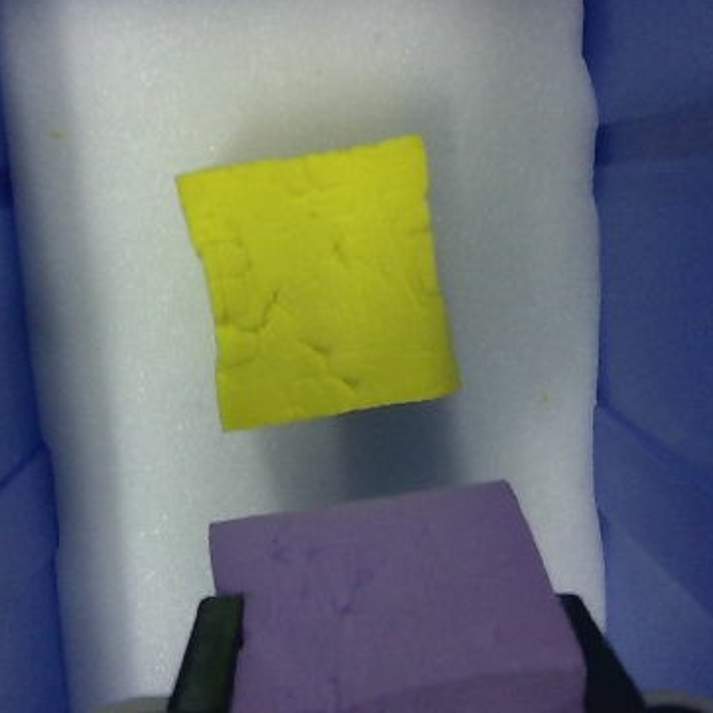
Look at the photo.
Operator: Cropping slivers off the image's upper edge, which object is lost sooner, the yellow block @ 318,280 or the purple block @ 388,633?
Robot: the yellow block
Operator: Suppose the purple block @ 388,633 were placed in the yellow block @ 318,280's spot. Would it appear larger in the camera image than it does now?
Robot: no
Operator: In pixel coordinates with the origin at the top-left and y increasing downward, which has the larger y value: the purple block @ 388,633 or the yellow block @ 318,280?
Robot: the purple block
